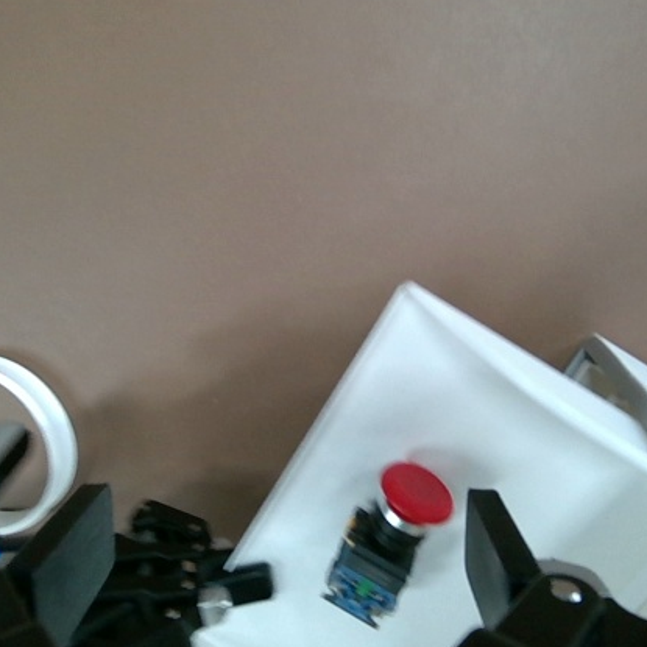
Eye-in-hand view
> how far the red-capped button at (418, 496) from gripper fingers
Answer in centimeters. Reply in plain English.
Straight-line range from the fingertips to the red-capped button at (418, 496): 15.6cm.
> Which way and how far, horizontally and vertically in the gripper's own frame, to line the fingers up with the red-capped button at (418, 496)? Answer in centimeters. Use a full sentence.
Aligning the claw with the red-capped button at (418, 496) in the gripper frame takes 5.4cm to the right and 6.2cm down.
